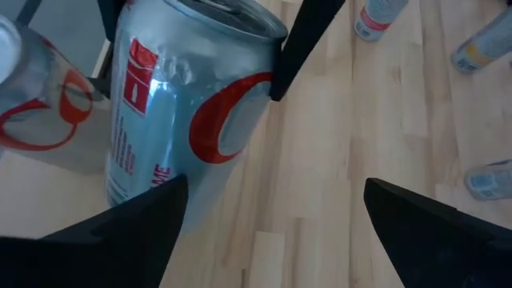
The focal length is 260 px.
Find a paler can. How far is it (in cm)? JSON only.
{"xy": [198, 47], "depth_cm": 7.6}
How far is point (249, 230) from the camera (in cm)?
36.2
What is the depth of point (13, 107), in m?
0.120
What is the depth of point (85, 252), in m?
0.051
